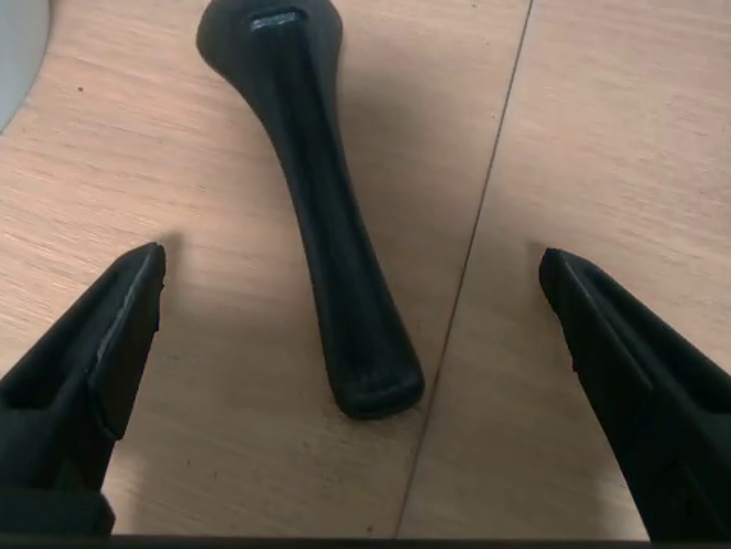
1. How far off is the black utensil at (322, 229) from whoever took this picture, in mm? A rough figure will do. Format: JSON
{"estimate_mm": 141}
2. Range to the point at (475, 353), in mm? A rough figure will do. Format: JSON
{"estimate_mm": 142}
3. Can you tell how far the point at (125, 237) is from the camera, in mm? A rough figure will do. Format: JSON
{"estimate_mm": 146}
4. What is the true 3D distance from the point at (475, 353) to the black utensil at (322, 229), in mm? A rough figure will do. Format: JSON
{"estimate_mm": 55}
5. Tell me how far into the scene the point at (242, 171) sits, measured from the camera. [mm] A rough figure will do. Format: JSON
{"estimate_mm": 153}
6. In the actual world, the point at (125, 237) is how far from the point at (450, 407), in mm? A rough figure will do. Format: JSON
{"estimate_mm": 108}
7. Under 67 millimeters from the camera, the point at (472, 188)? Format: JSON
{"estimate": false}
8. How far from the camera would you say the point at (316, 148) is, in mm? A rough figure will do. Format: JSON
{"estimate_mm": 148}
